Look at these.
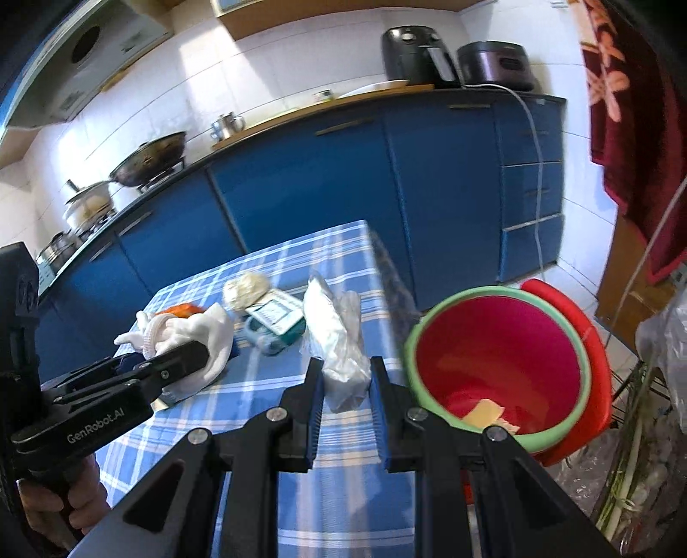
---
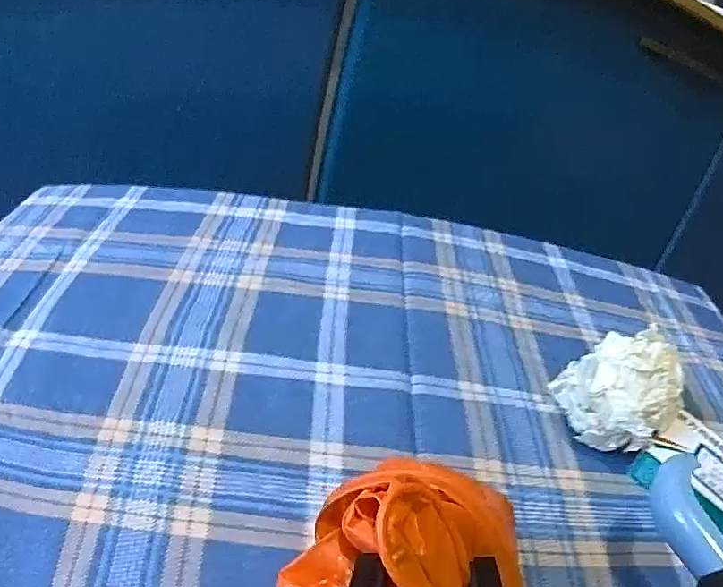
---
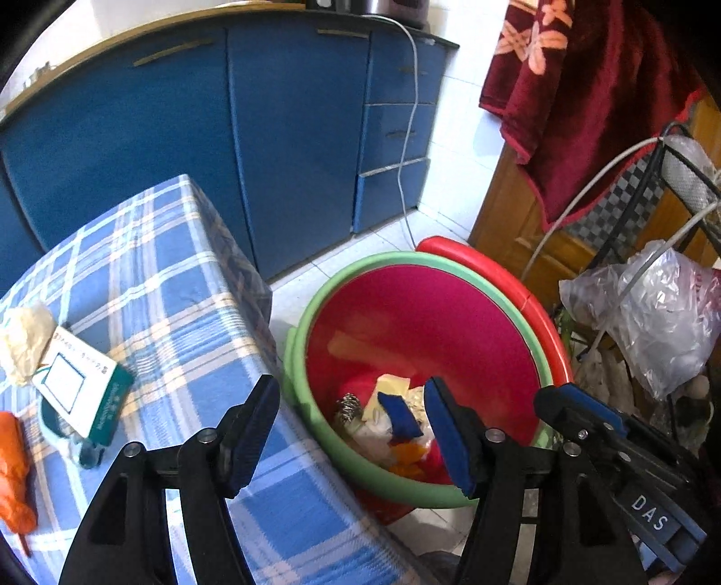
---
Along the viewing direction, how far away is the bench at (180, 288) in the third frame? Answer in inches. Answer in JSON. {"value_in": 6.4}
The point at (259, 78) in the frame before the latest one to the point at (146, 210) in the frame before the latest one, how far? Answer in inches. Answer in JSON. {"value_in": 8.1}
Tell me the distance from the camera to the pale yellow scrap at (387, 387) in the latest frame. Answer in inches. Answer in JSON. {"value_in": 16.8}
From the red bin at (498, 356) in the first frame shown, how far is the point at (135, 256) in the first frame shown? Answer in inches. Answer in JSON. {"value_in": 38.2}
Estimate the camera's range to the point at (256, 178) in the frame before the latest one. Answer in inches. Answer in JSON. {"value_in": 21.6}
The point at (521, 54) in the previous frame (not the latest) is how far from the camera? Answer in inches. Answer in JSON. {"value_in": 19.8}
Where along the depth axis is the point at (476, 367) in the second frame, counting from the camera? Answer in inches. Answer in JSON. {"value_in": 10.5}
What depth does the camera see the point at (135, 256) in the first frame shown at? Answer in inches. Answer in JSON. {"value_in": 24.5}
